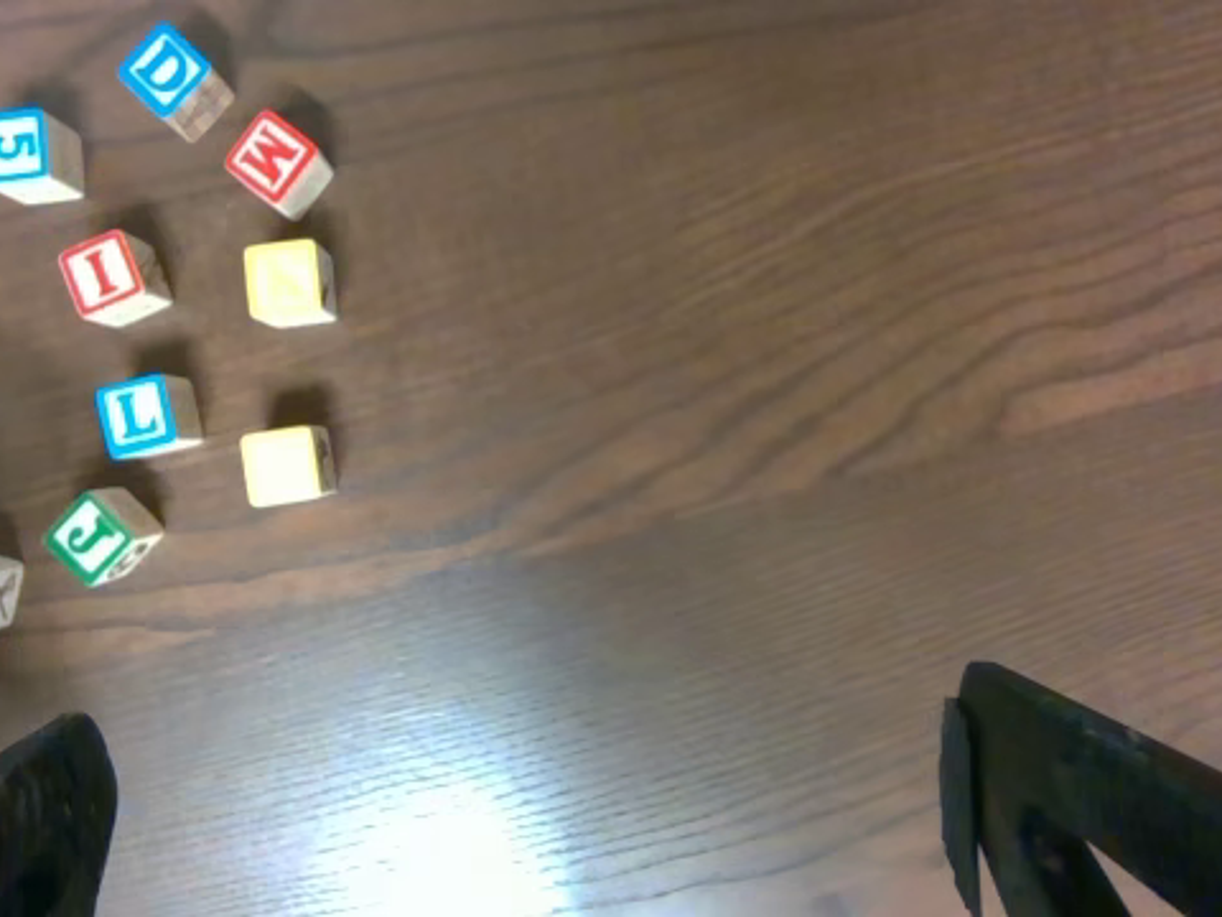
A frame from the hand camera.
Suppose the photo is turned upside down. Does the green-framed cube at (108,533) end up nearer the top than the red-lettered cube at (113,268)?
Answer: yes
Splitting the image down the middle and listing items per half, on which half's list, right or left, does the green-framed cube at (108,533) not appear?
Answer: right
